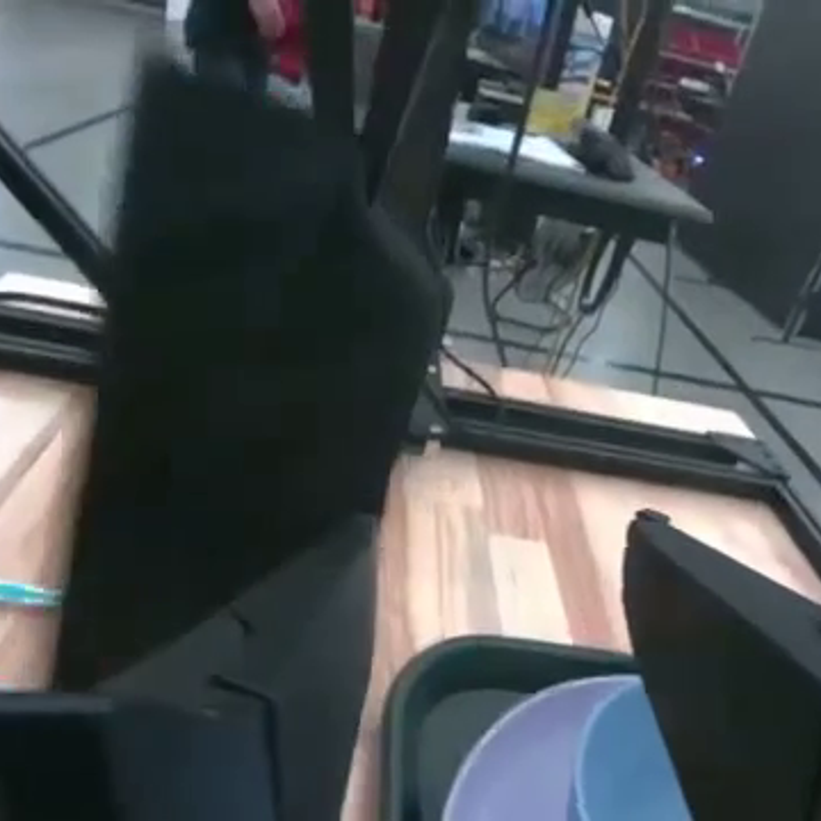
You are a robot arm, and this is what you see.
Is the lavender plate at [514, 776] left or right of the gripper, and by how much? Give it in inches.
Right: 1.1 in.
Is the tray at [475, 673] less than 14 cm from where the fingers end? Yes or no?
No.
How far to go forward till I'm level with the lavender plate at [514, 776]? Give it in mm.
162 mm.
